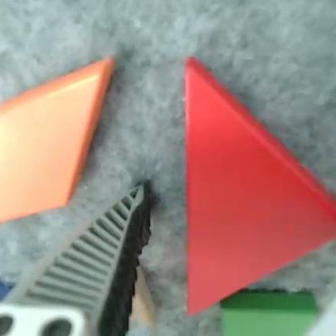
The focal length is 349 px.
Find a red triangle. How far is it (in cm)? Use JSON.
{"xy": [237, 189], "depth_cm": 9.6}
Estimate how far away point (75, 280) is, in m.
0.082
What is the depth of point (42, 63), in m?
0.091
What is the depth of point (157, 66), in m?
0.088
